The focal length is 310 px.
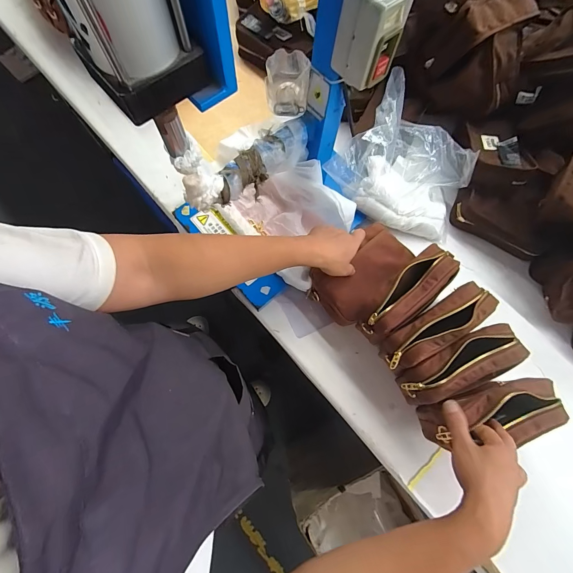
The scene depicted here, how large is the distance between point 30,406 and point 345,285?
1.495ft

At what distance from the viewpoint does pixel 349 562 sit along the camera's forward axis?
324 millimetres

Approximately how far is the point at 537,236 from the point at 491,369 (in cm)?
30.7

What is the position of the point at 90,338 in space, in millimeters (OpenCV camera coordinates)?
(-151, 40, 239)

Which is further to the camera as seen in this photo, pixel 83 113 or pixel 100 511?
pixel 83 113

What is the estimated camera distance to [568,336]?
58.4 cm

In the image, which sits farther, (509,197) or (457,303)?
(509,197)

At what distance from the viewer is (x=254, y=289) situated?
1.865 ft

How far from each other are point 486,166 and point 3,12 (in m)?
1.165

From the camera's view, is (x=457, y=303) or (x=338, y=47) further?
(x=457, y=303)

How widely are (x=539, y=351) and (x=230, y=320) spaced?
95.1cm

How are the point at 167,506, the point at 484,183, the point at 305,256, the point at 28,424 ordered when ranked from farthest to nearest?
the point at 484,183 → the point at 305,256 → the point at 167,506 → the point at 28,424

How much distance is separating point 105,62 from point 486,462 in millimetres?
520

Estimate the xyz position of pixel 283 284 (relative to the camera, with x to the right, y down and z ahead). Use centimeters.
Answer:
(-0.5, -0.4, 57.5)

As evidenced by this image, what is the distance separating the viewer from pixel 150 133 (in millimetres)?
711

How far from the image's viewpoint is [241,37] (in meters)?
0.704

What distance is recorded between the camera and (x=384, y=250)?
22.26 inches

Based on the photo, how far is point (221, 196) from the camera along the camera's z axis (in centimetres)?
43.7

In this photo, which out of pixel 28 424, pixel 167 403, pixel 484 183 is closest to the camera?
pixel 28 424

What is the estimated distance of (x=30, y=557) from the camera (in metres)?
0.130

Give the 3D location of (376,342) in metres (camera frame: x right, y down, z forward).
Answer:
(0.163, 0.101, 0.556)

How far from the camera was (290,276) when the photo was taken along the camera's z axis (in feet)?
1.826

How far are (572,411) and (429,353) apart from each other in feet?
1.119
